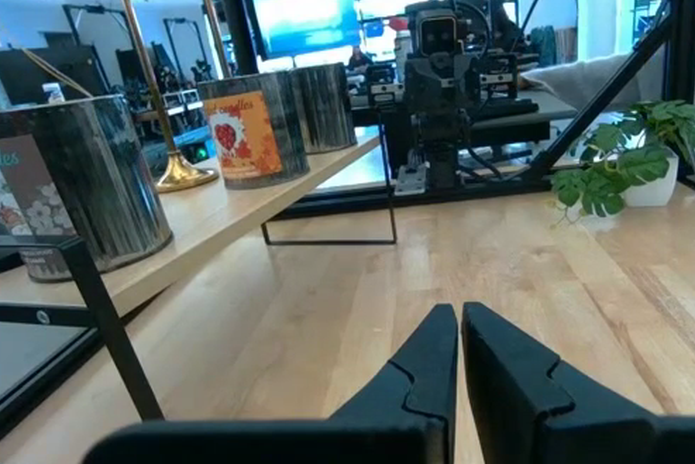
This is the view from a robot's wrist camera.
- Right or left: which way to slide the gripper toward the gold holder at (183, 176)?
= left
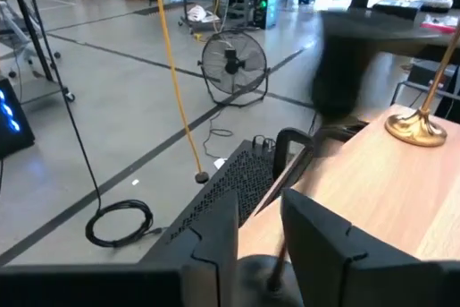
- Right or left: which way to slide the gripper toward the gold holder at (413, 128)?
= right
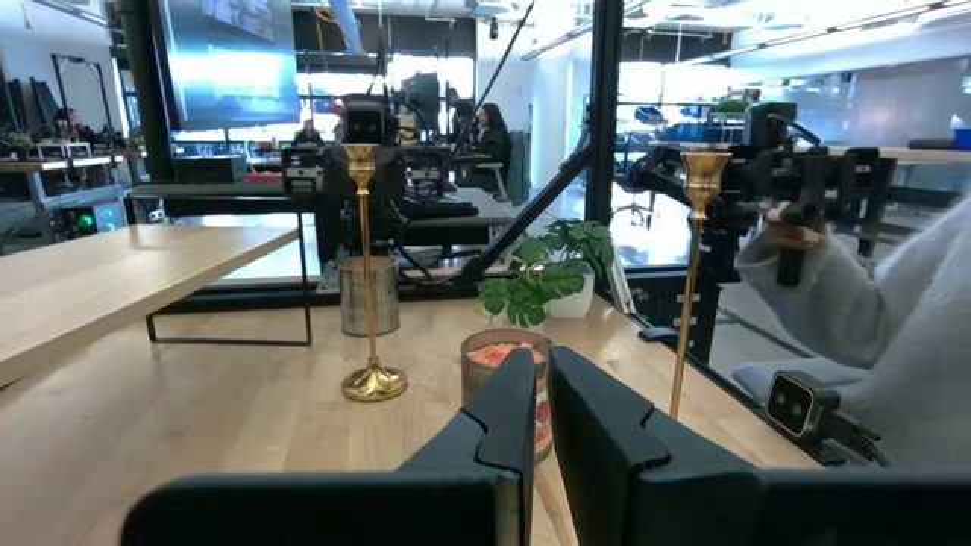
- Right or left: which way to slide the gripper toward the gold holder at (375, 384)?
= left
